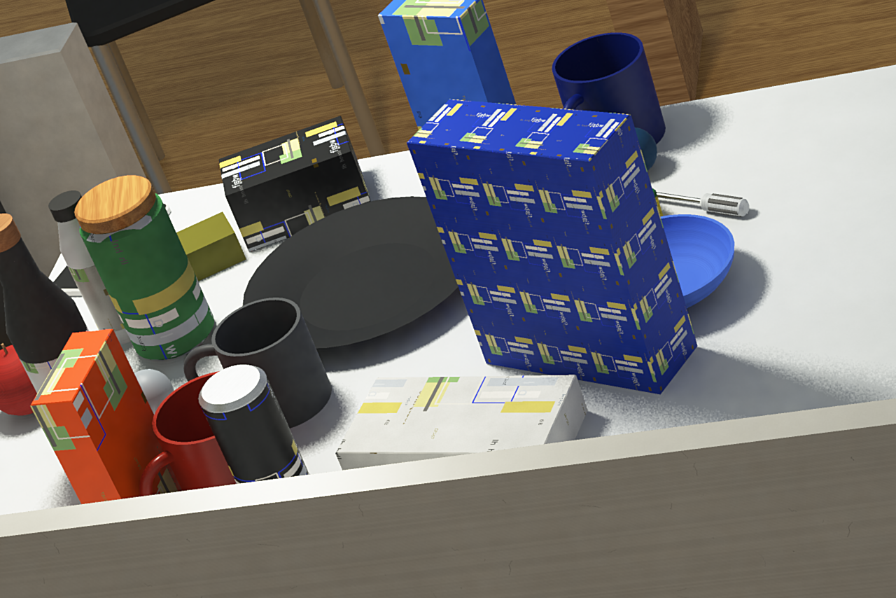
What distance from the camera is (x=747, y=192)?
1792 mm

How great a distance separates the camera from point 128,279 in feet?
5.881

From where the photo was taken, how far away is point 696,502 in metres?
1.114

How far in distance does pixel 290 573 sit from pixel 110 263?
652mm

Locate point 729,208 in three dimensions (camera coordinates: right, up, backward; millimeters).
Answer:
(236, 76, -1761)

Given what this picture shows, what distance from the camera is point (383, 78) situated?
13.441 ft

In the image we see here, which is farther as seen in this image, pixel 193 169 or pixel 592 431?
pixel 193 169

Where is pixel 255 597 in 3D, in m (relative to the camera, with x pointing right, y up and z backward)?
(-0.111, -0.172, -1.209)

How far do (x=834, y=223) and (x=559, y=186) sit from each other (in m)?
0.309

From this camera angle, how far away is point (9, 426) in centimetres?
183.7

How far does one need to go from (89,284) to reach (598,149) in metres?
0.565

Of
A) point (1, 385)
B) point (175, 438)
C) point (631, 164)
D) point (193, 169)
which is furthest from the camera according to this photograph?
point (193, 169)

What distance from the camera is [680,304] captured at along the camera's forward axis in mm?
1608

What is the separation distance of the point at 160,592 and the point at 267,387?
339 millimetres

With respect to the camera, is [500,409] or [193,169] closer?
[500,409]

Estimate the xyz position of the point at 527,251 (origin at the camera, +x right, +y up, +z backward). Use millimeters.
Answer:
(60, 36, -1585)

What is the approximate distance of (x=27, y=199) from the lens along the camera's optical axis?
139.32 inches

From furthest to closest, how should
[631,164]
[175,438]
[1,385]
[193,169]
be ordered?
1. [193,169]
2. [1,385]
3. [175,438]
4. [631,164]

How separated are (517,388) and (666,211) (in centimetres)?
28.3

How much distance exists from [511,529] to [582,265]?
1.457ft

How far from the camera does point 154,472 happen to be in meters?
1.603

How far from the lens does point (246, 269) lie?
193.3 centimetres
